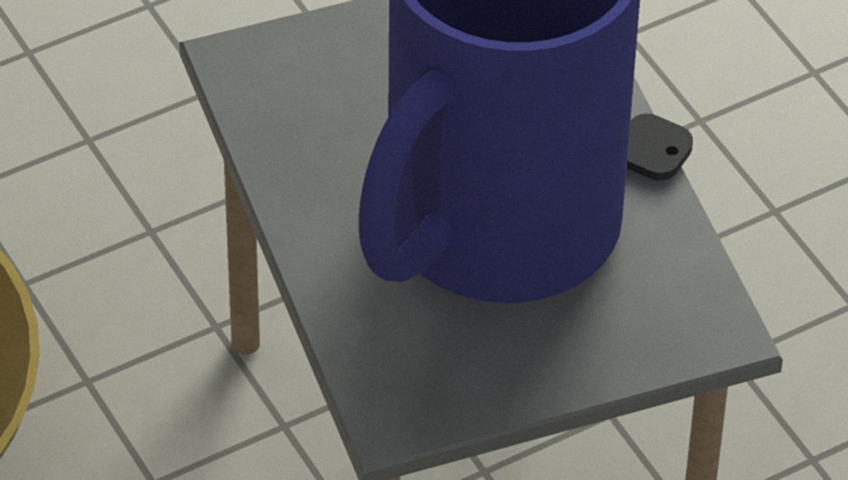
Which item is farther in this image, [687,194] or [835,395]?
[835,395]

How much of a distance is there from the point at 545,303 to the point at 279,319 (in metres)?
0.19

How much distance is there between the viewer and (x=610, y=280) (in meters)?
1.12

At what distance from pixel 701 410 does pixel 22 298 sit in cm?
23.3

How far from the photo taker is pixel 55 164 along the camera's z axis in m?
1.32

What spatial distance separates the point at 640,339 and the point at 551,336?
26 millimetres

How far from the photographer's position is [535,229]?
1087 mm

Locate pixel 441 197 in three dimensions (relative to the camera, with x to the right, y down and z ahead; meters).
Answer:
(0.005, -0.012, 1.084)

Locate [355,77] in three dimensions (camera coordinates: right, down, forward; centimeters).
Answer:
(-2.1, -5.0, 116.9)

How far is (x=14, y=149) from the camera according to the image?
52.32 inches

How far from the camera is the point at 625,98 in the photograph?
1.07 meters

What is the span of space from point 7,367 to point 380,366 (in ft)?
0.59

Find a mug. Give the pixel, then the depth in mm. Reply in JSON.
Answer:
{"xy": [501, 145], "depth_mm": 1058}

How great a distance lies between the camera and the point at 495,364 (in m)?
1.10

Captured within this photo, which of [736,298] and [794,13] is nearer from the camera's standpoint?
[736,298]

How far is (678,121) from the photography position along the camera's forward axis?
4.402ft

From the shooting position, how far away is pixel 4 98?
4.412 feet

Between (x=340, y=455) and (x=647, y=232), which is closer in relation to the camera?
(x=647, y=232)
